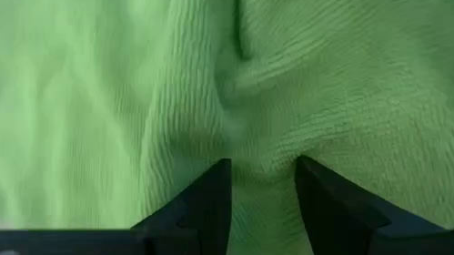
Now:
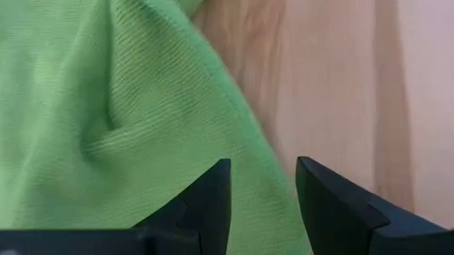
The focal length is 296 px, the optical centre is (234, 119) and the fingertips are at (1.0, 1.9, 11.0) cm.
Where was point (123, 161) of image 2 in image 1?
[263, 101]
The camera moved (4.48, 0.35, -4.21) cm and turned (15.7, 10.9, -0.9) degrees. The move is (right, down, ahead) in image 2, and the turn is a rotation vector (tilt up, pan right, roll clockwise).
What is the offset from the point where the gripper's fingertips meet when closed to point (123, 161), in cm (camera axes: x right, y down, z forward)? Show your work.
In image 1: (263, 101)
Lens distortion: small
Without the rotation = (263, 101) rotated by (-15.7, -10.9, 0.9) degrees = (206, 183)
Disparity in x = 206 - 123 = 83 px
Pixels from centre = 206 - 234 = -28 px
Depth = (focal length * move right - pixels from centre * move ahead) / disparity = (296 * 4.48 - (-28) * (-4.21)) / 83 = (1326.08 - 117.88) / 83 = 1208.2 / 83 = 14.6 cm
Right of the camera = (x - centre x) * depth / focal length = (123 - 234) * 14.6 / 296 = -5.5 cm
Down from the camera = (y - centre y) * depth / focal length = (161 - 119) * 14.6 / 296 = 2.1 cm
Offset = (right, down, depth) - fingertips = (-5.5, 2.1, 14.6) - (1.0, 1.9, 11.0) = (-6.5, 0.2, 3.6) cm
Between the fingers? no
